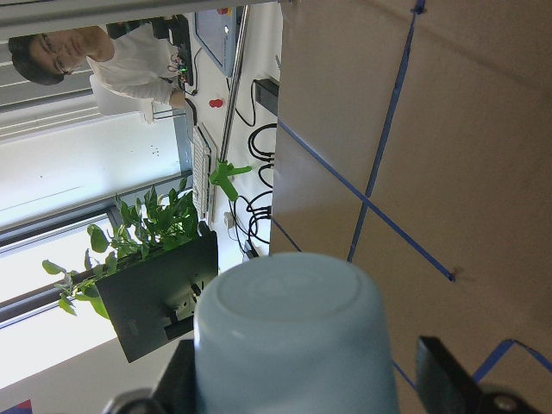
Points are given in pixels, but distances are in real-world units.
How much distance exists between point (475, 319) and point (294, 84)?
0.415 metres

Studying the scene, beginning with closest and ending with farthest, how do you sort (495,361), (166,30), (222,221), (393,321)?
1. (495,361)
2. (393,321)
3. (166,30)
4. (222,221)

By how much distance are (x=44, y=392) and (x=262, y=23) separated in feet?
8.436

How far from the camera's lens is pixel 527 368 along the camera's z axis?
1.403ft

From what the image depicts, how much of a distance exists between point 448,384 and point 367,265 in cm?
51.0

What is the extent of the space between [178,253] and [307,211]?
44.5cm

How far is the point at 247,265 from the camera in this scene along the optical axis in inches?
5.46

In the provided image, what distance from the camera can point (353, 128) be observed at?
54.1cm

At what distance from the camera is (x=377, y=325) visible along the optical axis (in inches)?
4.40

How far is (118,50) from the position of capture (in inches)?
56.41

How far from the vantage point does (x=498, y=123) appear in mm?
366

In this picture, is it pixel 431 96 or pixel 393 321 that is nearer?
pixel 431 96

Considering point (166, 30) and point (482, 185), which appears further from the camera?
point (166, 30)

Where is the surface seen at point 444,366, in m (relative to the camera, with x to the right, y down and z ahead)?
(0.051, 0.049, 0.123)

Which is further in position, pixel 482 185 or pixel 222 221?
pixel 222 221

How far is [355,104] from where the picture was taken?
0.521m

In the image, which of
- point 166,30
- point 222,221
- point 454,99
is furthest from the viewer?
point 222,221

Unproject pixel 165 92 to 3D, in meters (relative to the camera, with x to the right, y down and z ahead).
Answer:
(-0.460, -0.467, 1.640)

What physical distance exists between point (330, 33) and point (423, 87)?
16.0 cm

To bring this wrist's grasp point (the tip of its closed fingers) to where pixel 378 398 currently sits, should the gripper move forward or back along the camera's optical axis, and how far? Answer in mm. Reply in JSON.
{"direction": "back", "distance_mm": 48}

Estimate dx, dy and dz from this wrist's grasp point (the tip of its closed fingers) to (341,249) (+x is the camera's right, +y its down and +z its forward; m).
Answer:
(0.095, 0.014, 0.509)

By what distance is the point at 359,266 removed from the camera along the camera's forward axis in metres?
0.642

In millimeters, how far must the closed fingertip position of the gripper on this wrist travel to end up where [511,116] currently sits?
306

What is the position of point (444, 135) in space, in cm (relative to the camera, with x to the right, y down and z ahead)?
(17.4, -7.4, 42.0)

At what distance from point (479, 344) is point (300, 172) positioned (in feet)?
1.233

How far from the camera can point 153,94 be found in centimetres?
162.5

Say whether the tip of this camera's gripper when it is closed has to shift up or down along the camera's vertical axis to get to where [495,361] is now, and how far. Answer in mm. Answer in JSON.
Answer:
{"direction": "down", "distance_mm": 122}
